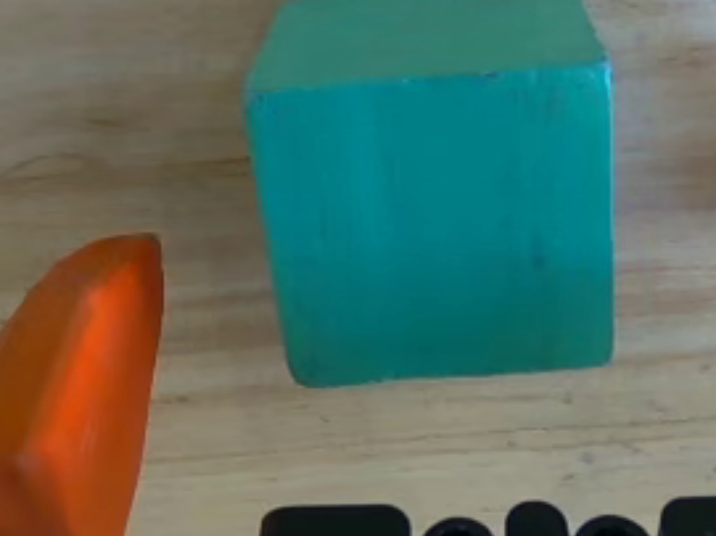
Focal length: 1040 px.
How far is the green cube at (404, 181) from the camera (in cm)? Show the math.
Actual span ≈ 3.9 cm
Edges: (261, 193), (611, 165)
Span in pixels = √((611 - 261)² + (193 - 165)²) = 351 px
Distance from the camera = focal length × actual span / span in pixels = 1040 × 3.9 / 351 = 11.6 cm
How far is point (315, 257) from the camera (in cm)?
12.1
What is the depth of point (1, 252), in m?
0.171
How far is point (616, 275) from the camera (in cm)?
17.0
